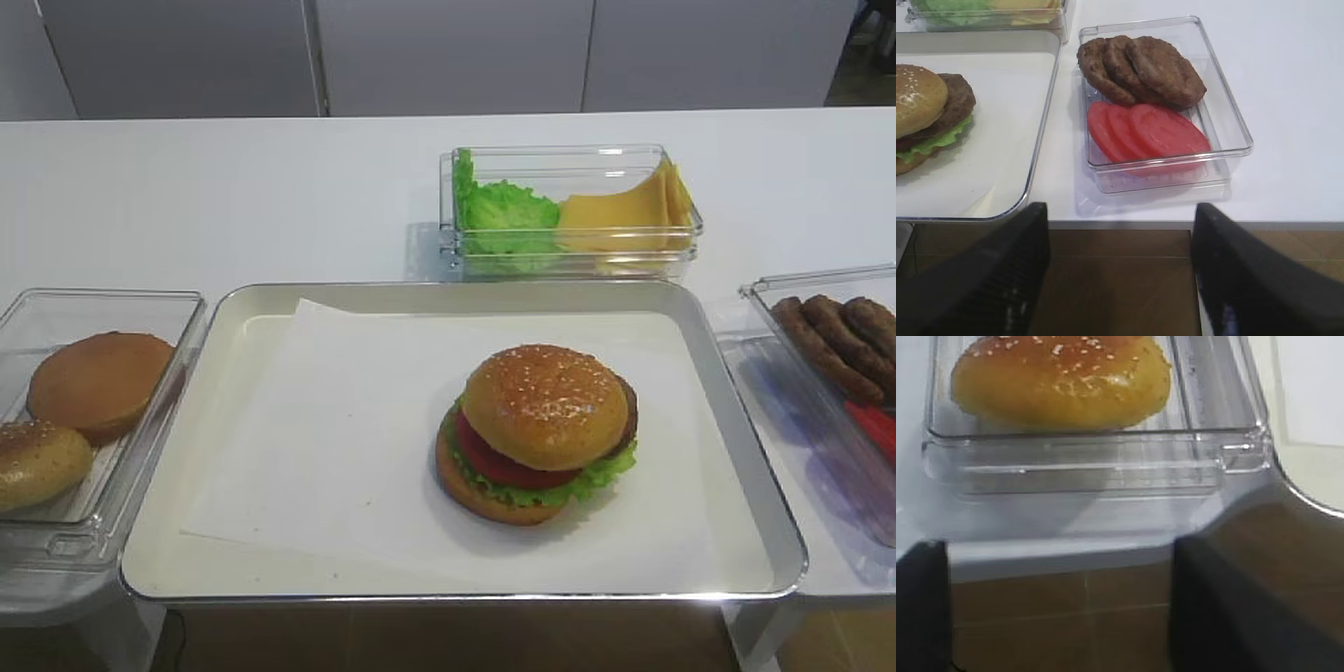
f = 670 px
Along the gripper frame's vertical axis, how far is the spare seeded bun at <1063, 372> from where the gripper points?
8 mm up
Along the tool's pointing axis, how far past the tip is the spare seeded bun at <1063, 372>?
About 144 mm
